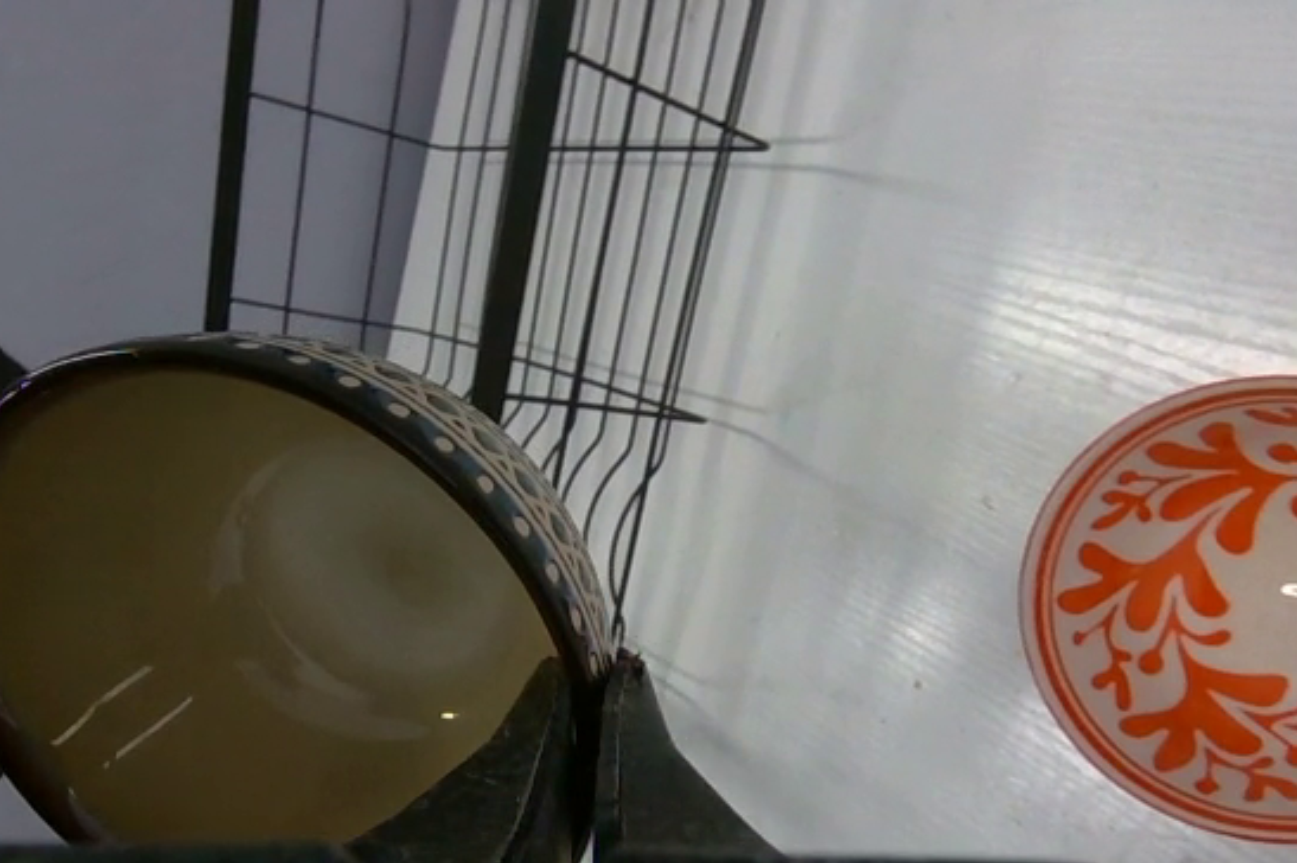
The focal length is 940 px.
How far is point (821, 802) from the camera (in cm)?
40.1
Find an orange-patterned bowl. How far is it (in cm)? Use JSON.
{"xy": [1196, 555], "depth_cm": 27.3}
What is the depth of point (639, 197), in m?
0.48
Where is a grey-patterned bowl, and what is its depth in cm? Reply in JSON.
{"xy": [311, 468], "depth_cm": 16.7}
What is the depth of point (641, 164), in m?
0.48
